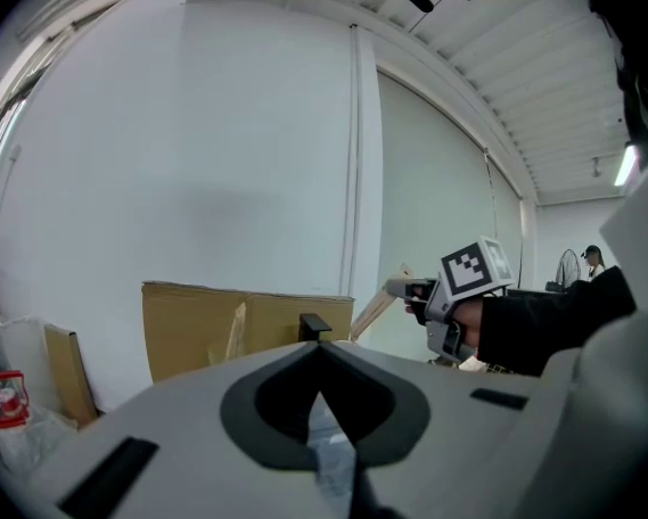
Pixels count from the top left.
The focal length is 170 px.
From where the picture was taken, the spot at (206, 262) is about 0.394 m away.
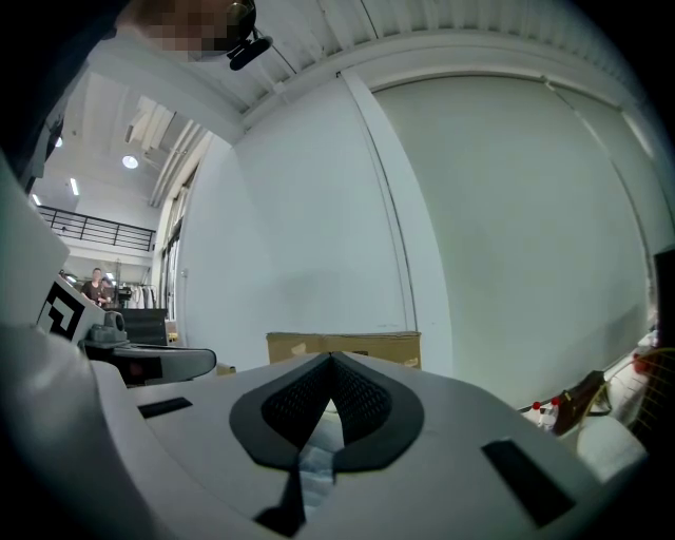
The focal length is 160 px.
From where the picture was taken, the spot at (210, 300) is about 0.939 m away.
